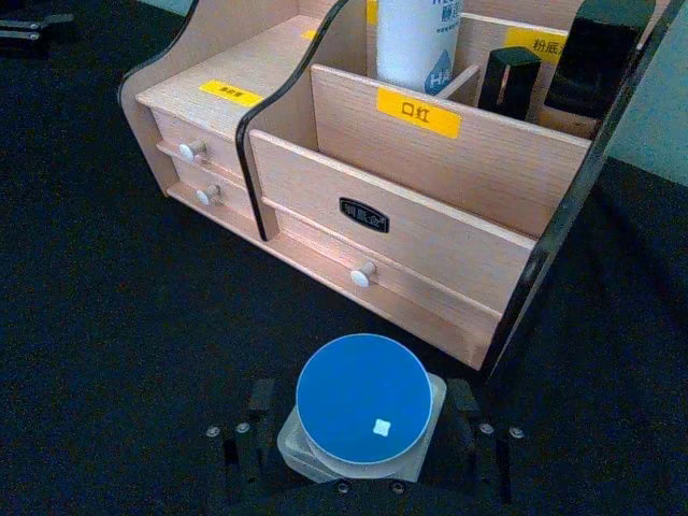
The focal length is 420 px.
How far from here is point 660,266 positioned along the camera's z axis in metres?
0.261

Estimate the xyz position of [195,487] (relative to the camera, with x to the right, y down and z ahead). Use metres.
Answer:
(-0.069, 0.108, 0.198)

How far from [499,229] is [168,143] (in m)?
0.245

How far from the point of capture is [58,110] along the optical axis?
0.448 m

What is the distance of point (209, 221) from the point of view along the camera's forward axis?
0.319 m

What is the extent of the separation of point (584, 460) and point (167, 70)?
13.41 inches

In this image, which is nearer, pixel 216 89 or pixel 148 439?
pixel 148 439

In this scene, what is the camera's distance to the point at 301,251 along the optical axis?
28.2 cm

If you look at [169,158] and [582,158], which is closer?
[582,158]

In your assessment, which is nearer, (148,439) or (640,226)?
(148,439)

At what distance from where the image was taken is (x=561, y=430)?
0.204m

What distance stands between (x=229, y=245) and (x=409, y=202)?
158 millimetres

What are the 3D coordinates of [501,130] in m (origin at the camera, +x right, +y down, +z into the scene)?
(0.077, -0.061, 0.202)

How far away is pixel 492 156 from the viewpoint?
21.4 cm

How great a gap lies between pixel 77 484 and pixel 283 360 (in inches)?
4.45

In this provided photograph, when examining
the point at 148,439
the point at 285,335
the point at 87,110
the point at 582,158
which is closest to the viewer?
the point at 582,158

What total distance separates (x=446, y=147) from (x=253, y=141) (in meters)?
0.106

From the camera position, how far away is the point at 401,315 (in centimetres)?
24.6

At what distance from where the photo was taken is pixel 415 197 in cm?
18.9

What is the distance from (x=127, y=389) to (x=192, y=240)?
114mm

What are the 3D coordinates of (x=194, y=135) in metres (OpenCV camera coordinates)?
(-0.097, -0.080, 0.277)

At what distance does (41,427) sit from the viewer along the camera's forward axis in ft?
0.722

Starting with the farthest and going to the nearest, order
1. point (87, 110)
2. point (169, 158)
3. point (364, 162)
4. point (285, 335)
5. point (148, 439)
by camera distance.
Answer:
point (87, 110) → point (169, 158) → point (364, 162) → point (285, 335) → point (148, 439)
